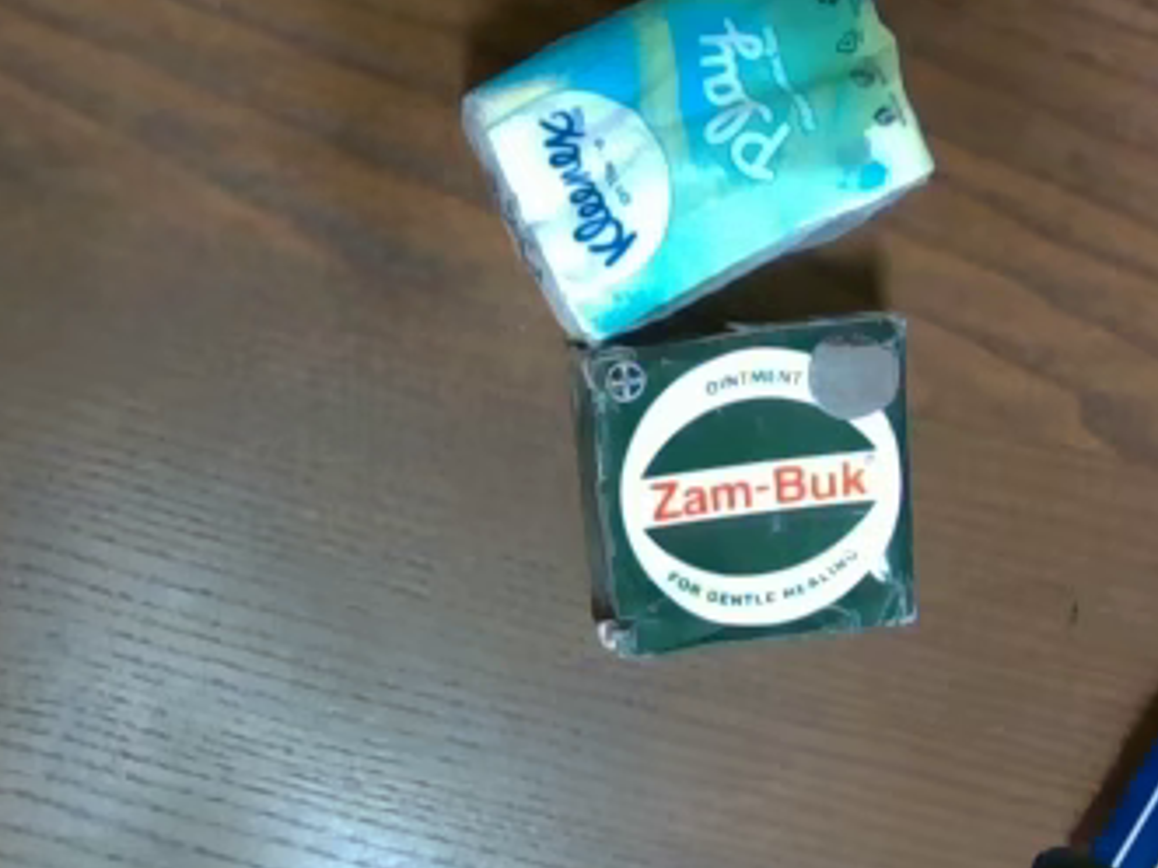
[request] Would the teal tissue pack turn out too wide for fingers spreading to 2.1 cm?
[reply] Yes
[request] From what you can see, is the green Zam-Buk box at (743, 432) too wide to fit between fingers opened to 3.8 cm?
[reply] Yes
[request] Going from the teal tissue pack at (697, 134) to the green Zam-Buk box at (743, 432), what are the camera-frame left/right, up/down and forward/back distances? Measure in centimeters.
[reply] Right by 1.3 cm / down by 5.2 cm / forward by 2.0 cm
